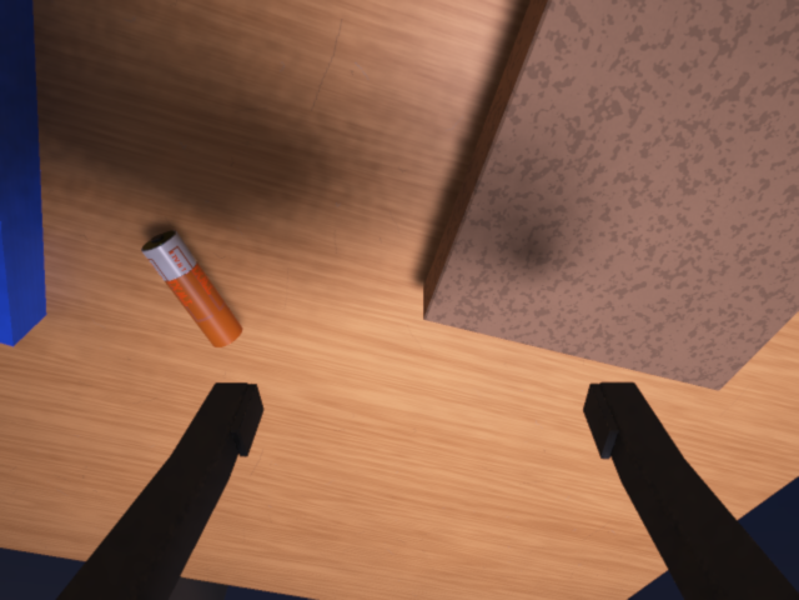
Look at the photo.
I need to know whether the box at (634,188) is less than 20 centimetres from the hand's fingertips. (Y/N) Y
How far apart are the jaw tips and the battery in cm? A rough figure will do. 11
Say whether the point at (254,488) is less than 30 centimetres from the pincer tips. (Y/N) Y
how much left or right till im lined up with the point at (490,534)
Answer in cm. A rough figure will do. 5 right
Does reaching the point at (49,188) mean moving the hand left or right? left
